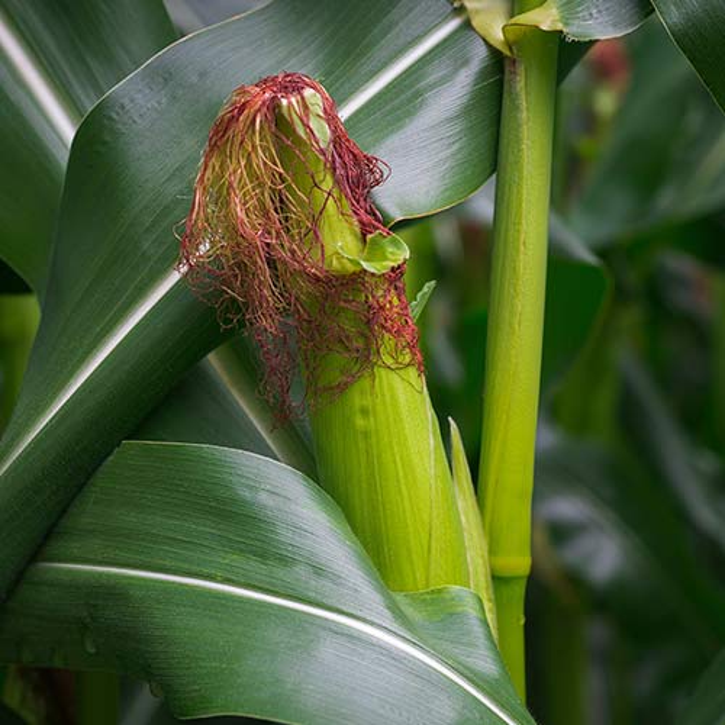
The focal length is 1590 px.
**Jaw opening for the red corn silk in centimeters? Return JSON.**
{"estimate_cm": 8.0}

